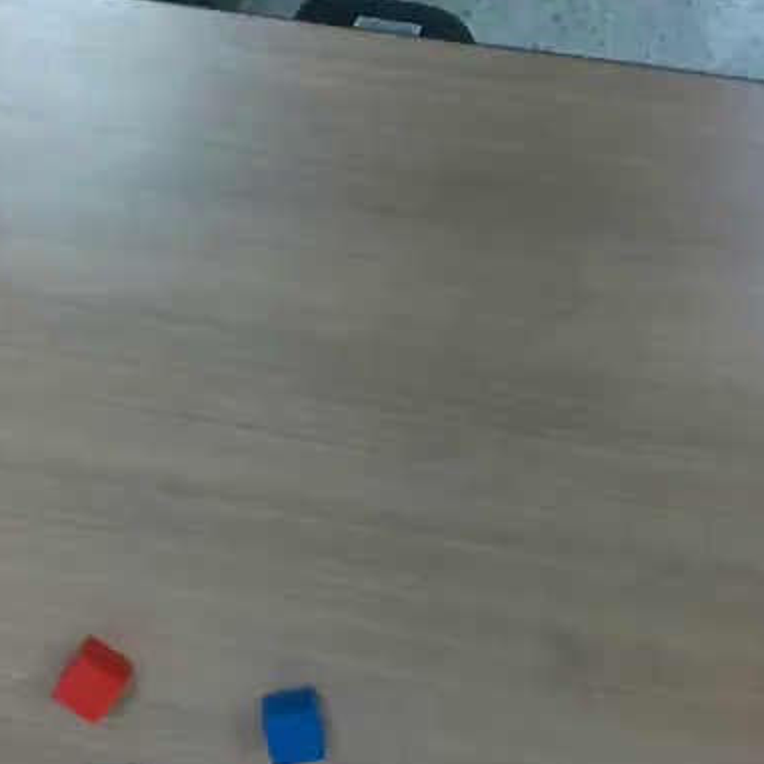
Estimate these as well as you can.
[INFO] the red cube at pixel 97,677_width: 3 cm.
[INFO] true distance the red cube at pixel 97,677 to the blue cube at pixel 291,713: 9 cm.
